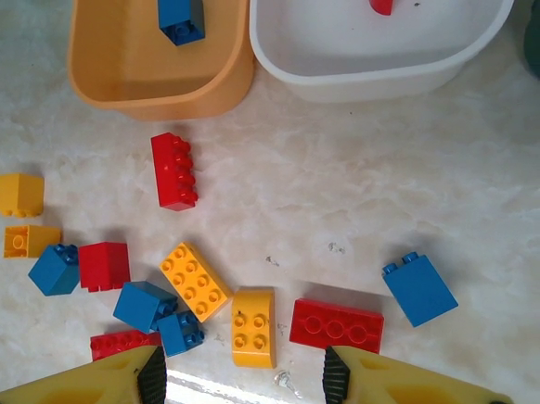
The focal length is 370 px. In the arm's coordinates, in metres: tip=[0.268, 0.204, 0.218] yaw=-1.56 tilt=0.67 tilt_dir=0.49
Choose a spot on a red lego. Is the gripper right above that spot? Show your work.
Red lego: at (322, 324)
Spot straight below the gripper: (331, 305)
Gap right in the image ≈ -0.007 m
Gap up in the image ≈ -0.014 m
Image right, in the arm's axes = (cos(yaw), sin(yaw)) = (cos(-1.56), sin(-1.56)) = (0.011, -1.000)
Image up, in the arm's axes = (-sin(yaw), cos(yaw)) = (1.000, 0.011)
Move = gap right × image right + gap up × image up = -0.007 × (0.011, -1.000) + (-0.014) × (1.000, 0.011) = (-0.014, 0.007) m
New position = tip + move = (0.268, 0.204) + (-0.014, 0.007) = (0.254, 0.211) m
Distance to move = √((-0.014)² + 0.007²) = 0.016 m
Lined up (within 0.02 m)? 0.016 < 0.02, so yes
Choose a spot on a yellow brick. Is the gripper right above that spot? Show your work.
Yellow brick: at (194, 280)
Spot straight below the gripper: (331, 305)
Gap right in the image ≈ -0.112 m
Gap up in the image ≈ 0.019 m
Image right, in the arm's axes = (cos(yaw), sin(yaw)) = (cos(-1.56), sin(-1.56)) = (0.011, -1.000)
Image up, in the arm's axes = (-sin(yaw), cos(yaw)) = (1.000, 0.011)
Move = gap right × image right + gap up × image up = -0.112 × (0.011, -1.000) + 0.019 × (1.000, 0.011) = (0.018, 0.112) m
New position = tip + move = (0.268, 0.204) + (0.018, 0.112) = (0.286, 0.316) m
Distance to move = √(0.018² + 0.112²) = 0.113 m
Lined up (within 0.02 m)? 0.113 ≥ 0.02, so no
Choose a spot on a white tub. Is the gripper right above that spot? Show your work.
White tub: at (337, 51)
Spot straight below the gripper: (331, 305)
Gap right in the image ≈ 0.012 m
Gap up in the image ≈ 0.208 m
Image right, in the arm's axes = (cos(yaw), sin(yaw)) = (cos(-1.56), sin(-1.56)) = (0.011, -1.000)
Image up, in the arm's axes = (-sin(yaw), cos(yaw)) = (1.000, 0.011)
Move = gap right × image right + gap up × image up = 0.012 × (0.011, -1.000) + 0.208 × (1.000, 0.011) = (0.208, -0.010) m
New position = tip + move = (0.268, 0.204) + (0.208, -0.010) = (0.476, 0.194) m
Distance to move = √(0.208² + (-0.010)²) = 0.208 m
Lined up (within 0.02 m)? 0.208 ≥ 0.02, so no
